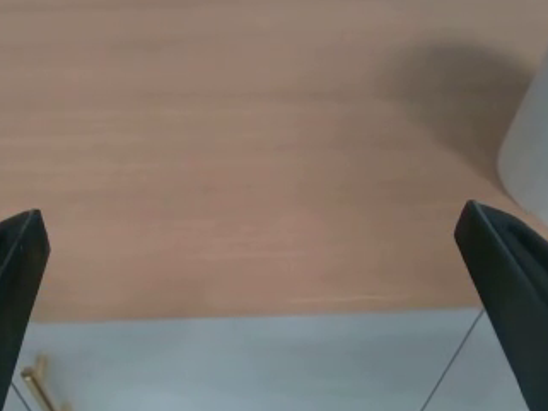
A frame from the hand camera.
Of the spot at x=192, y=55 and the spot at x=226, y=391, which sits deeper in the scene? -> spot at x=192, y=55
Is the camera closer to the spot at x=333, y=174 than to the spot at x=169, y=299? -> No.
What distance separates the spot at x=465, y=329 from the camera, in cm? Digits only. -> 44.8
